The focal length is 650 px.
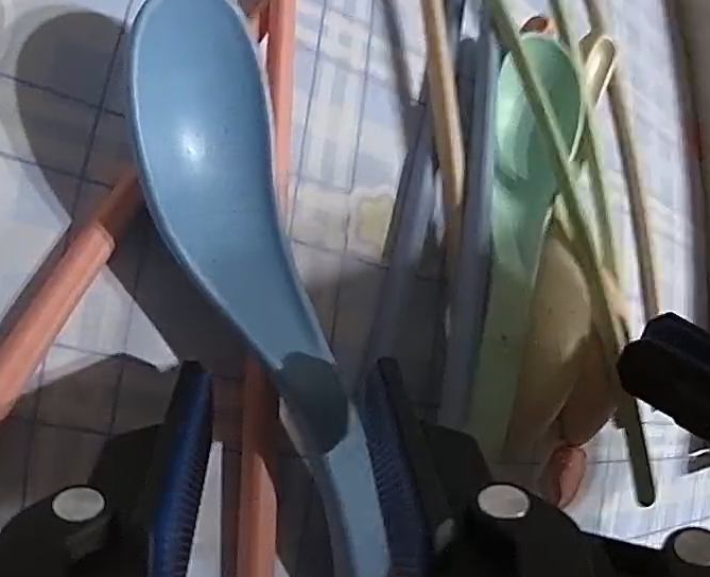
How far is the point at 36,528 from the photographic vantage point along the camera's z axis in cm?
7.3

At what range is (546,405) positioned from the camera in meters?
0.185

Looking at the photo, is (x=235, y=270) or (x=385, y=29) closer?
(x=235, y=270)

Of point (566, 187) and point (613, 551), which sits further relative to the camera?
point (566, 187)

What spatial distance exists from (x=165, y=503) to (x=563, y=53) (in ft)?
0.591

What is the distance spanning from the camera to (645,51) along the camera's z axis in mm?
289

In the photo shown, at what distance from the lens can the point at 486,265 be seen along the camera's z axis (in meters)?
0.172

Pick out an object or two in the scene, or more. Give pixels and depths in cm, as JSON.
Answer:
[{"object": "blue plastic spoon", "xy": [221, 169], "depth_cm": 12.2}]

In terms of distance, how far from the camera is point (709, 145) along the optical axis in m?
0.314

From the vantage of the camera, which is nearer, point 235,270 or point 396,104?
point 235,270

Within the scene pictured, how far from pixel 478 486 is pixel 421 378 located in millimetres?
87

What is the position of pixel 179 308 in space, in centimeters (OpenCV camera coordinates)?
(-3.7, 0.4, 13.6)

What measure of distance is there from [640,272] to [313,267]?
0.166m

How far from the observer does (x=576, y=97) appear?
198 millimetres

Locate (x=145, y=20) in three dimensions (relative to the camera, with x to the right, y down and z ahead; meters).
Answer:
(-0.036, -0.047, 0.103)

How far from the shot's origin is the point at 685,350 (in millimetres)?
181

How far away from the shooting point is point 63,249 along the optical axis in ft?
0.396

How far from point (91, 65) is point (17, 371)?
0.217ft
